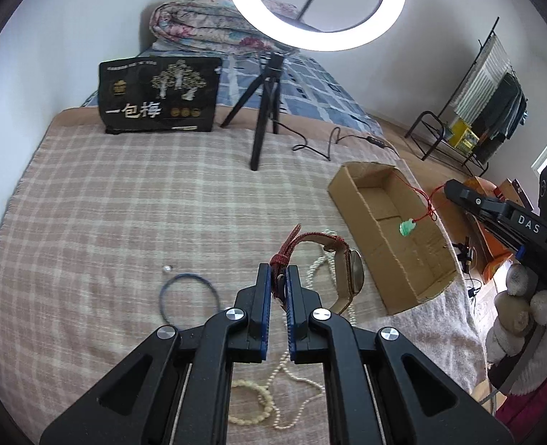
1. How much further from the lens than the loose pearl at (166,269) is the black snack bag at (160,95)?
73 mm
2. 60 mm: is the wristwatch at (354,271) farther than that from the camera? Reply YES or NO.
YES
3. Between the open cardboard box at (383,200) and point (208,49), which is further from where the shot was taken?
point (208,49)
